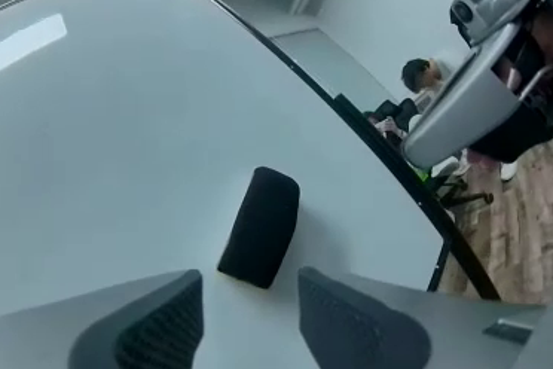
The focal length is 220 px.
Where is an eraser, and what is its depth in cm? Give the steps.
Pixel: (260, 226)
Edges: (237, 217), (291, 239)
Size in the image = sqrt((291 - 237)**2 + (239 - 217)**2) = 58 px
Real size ~ 5.1 cm
Distance = focal length * real size / size in the image = 220 * 5.1 / 58 = 19.3 cm
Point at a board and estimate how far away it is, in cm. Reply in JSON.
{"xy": [48, 122], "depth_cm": 19.8}
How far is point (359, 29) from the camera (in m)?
2.697
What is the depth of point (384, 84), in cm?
279.0
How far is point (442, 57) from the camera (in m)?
1.346
